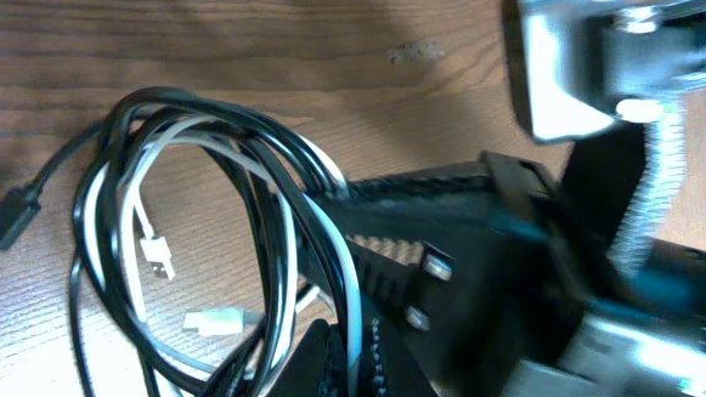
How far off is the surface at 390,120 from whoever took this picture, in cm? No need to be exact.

37cm

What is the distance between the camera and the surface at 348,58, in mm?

338mm

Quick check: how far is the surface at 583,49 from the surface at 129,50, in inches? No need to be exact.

10in

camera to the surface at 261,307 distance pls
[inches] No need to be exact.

11in

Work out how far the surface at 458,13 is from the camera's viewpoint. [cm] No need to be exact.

43cm

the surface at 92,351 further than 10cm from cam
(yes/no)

yes

